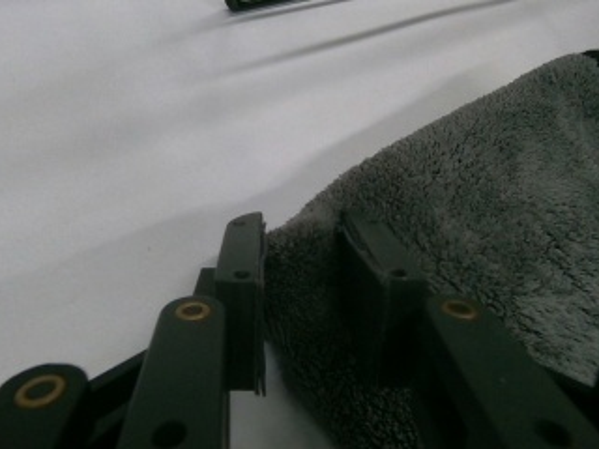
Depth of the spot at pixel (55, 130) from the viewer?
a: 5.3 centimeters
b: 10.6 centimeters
b
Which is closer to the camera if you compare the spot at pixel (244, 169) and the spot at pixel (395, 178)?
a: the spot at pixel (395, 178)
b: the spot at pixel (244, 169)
a
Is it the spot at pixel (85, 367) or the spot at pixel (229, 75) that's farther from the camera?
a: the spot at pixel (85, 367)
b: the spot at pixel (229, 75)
b
